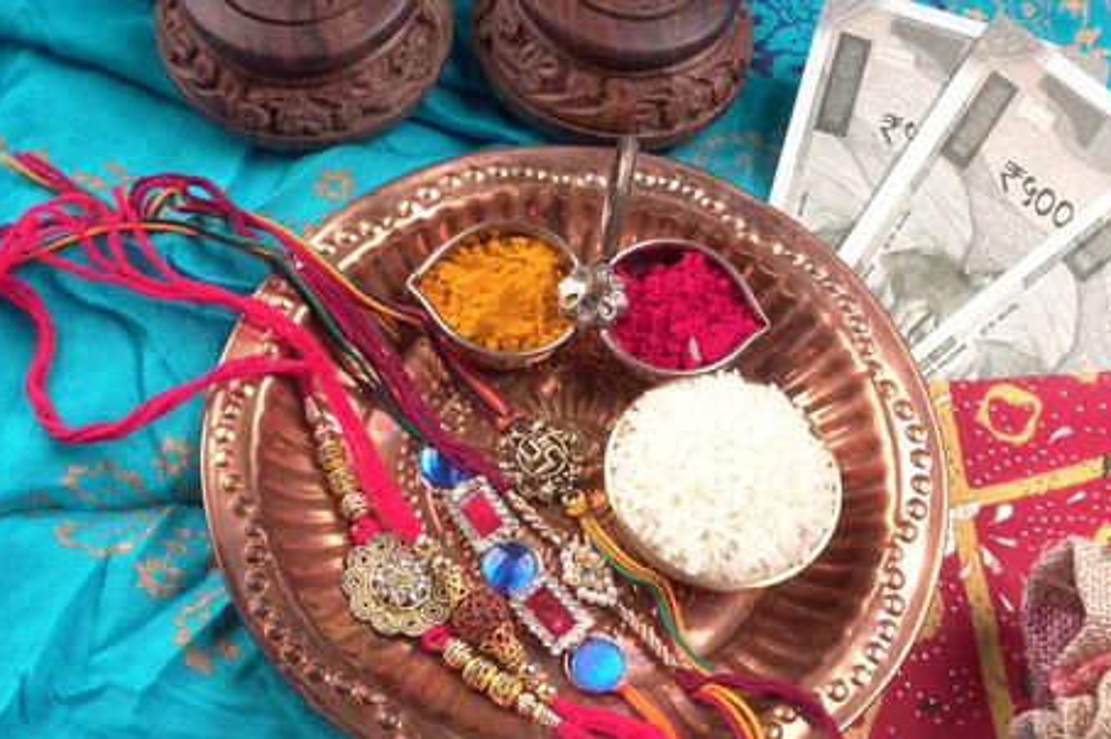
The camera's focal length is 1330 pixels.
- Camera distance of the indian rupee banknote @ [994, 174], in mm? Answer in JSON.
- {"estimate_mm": 412}
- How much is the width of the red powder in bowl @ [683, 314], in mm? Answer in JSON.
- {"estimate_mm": 37}
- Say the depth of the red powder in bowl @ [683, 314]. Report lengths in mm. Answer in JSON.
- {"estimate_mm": 346}
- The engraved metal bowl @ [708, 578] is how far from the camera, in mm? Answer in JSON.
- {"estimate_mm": 321}
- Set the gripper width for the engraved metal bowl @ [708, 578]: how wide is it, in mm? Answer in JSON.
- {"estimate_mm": 54}
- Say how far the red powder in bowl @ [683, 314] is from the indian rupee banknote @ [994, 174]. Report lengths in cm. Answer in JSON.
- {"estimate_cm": 13.2}
